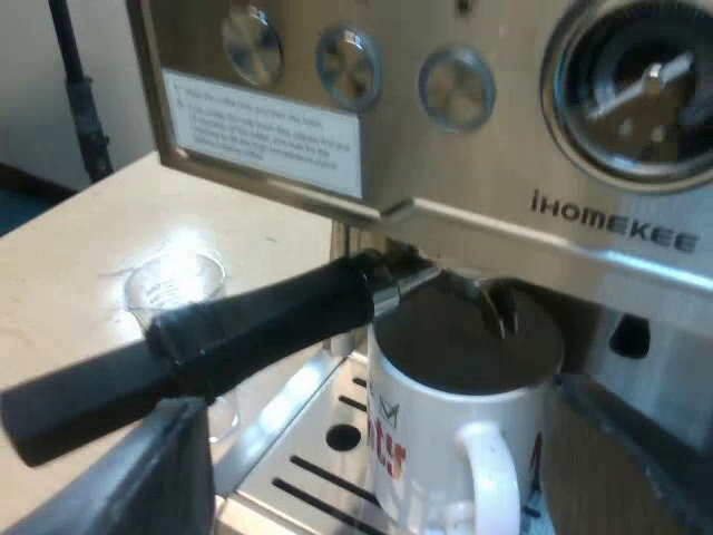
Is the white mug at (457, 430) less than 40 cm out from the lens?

yes

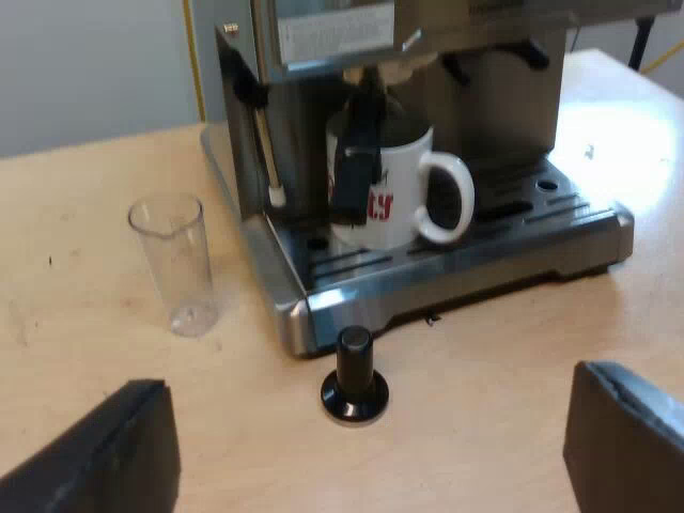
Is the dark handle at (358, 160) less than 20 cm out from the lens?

no

